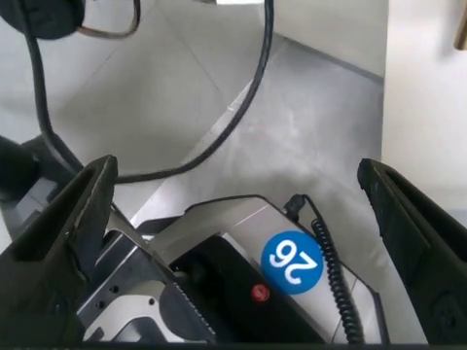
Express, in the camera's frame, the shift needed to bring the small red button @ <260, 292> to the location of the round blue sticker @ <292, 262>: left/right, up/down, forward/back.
50 mm right, 49 mm up, 3 mm back
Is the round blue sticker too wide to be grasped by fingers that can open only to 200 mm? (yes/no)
no
